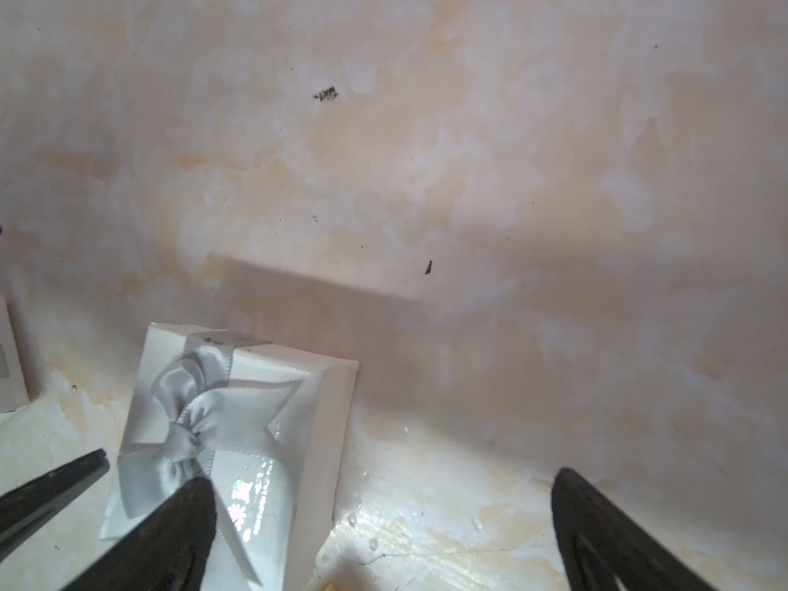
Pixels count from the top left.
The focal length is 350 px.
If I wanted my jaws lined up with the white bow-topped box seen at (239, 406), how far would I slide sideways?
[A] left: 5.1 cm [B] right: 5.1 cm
[A]
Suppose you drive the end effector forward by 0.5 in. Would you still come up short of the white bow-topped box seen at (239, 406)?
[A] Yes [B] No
[A]
